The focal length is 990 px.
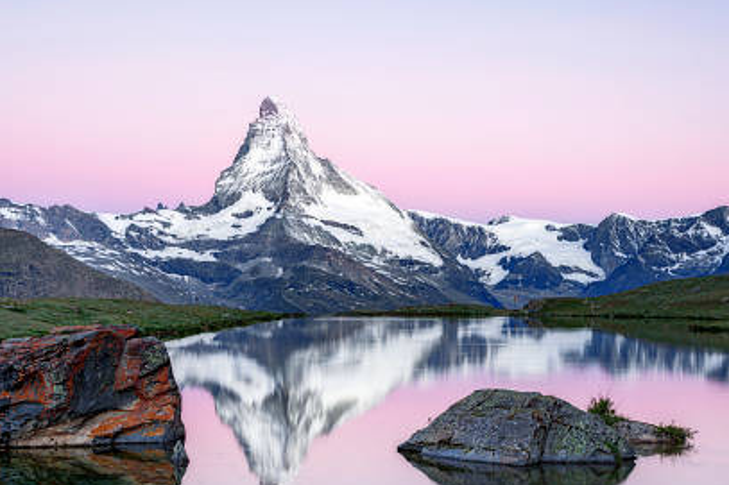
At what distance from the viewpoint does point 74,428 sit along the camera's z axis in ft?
128

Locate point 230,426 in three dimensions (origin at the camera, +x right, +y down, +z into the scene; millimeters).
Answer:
(-6417, 8821, 47044)

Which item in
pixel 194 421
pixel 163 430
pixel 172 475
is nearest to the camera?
pixel 172 475

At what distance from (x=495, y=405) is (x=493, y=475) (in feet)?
15.2

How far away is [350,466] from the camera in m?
36.6

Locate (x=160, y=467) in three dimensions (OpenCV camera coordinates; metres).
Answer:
(-7.25, 8.02, 34.93)

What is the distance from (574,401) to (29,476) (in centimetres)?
3269

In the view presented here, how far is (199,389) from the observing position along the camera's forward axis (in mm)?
63236

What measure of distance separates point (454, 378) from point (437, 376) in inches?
88.9

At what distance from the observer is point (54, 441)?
38473 mm

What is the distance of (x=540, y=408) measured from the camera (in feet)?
122

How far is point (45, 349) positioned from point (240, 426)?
39.2 feet

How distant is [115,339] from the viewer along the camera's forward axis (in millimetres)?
40641

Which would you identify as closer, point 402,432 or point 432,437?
point 432,437

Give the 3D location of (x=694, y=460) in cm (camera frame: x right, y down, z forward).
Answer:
(1252, 830, 3745)

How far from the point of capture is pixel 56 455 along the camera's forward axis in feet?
121

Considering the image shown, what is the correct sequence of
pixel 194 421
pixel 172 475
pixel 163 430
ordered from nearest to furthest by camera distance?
1. pixel 172 475
2. pixel 163 430
3. pixel 194 421

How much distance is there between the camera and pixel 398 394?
6260cm

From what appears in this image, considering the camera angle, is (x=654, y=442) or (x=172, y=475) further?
(x=654, y=442)

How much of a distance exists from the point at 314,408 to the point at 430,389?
12898mm

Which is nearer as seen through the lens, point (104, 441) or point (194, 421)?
point (104, 441)

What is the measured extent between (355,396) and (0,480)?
105 feet

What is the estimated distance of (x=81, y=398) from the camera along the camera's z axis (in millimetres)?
39565
